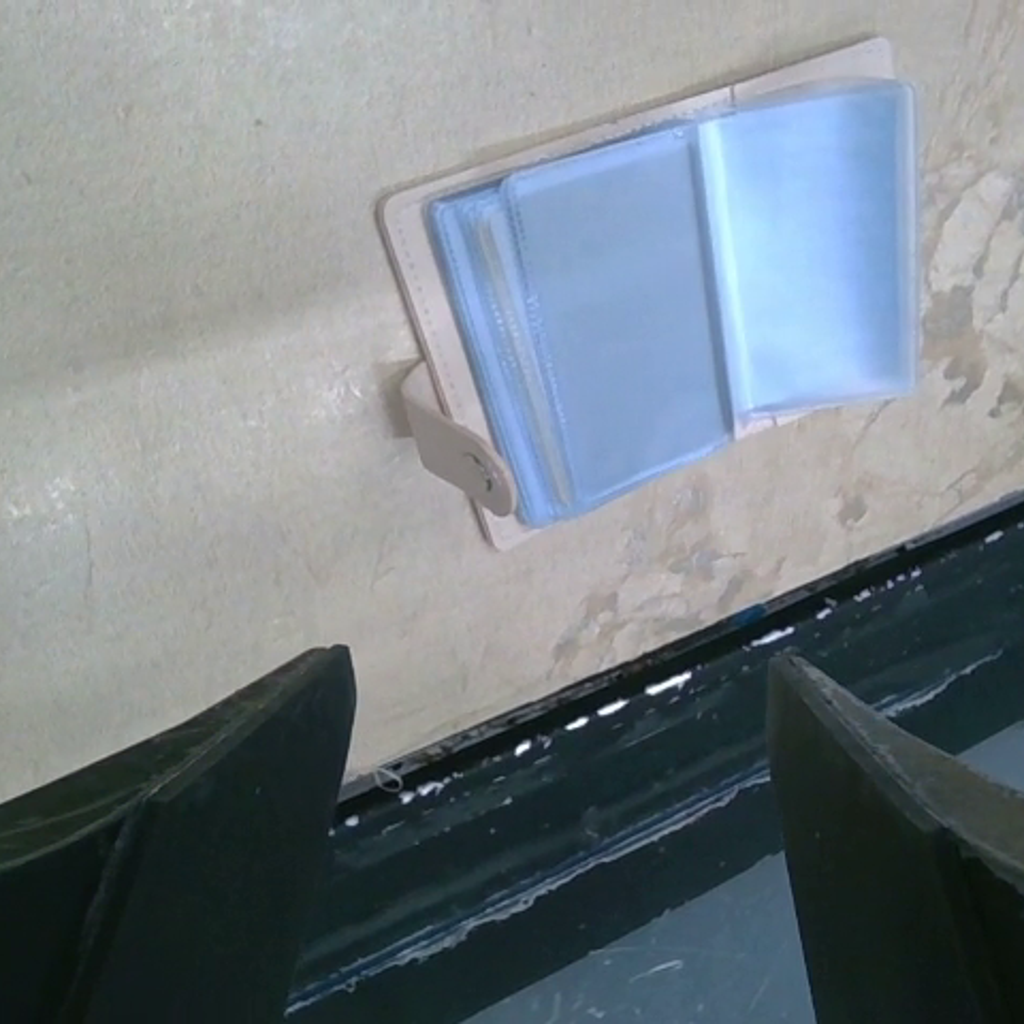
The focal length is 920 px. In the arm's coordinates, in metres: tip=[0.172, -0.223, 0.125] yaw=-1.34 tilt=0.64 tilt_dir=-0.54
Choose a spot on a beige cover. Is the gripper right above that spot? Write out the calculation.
Beige cover: pixel (449, 425)
Spot straight below the gripper: (367, 455)
Error right in the picture ≈ 0.011 m
Error up in the picture ≈ 0.016 m
Picture right, in the arm's axes = (cos(yaw), sin(yaw)) = (cos(-1.34), sin(-1.34)) = (0.229, -0.973)
Picture up, in the arm's axes = (-sin(yaw), cos(yaw)) = (0.973, 0.229)
Move = error right × picture right + error up × picture up = 0.011 × (0.229, -0.973) + 0.016 × (0.973, 0.229) = (0.018, -0.007) m
Target = tip + move = (0.172, -0.223) + (0.018, -0.007) = (0.190, -0.230) m
Length of the move = √(0.018² + (-0.007)²) = 0.019 m
Lined up (within 0.02 m)? 0.019 < 0.02, so yes
